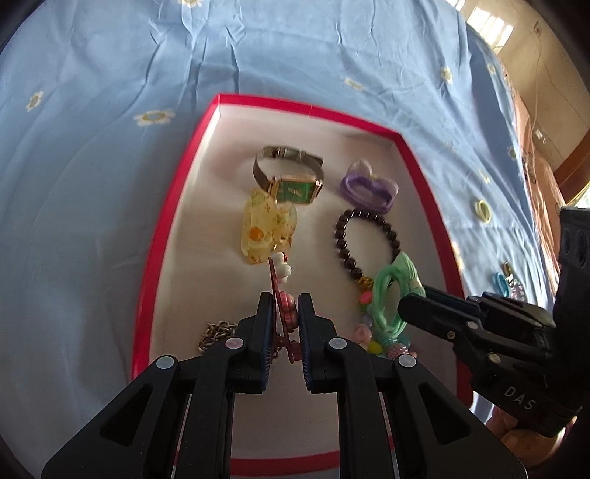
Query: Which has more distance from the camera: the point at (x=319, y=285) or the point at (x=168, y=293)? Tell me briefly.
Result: Probably the point at (x=319, y=285).
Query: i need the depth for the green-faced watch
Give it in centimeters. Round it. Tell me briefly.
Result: Somewhere near 16 cm.
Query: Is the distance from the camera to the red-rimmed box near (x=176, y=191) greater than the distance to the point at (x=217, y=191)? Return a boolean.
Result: false
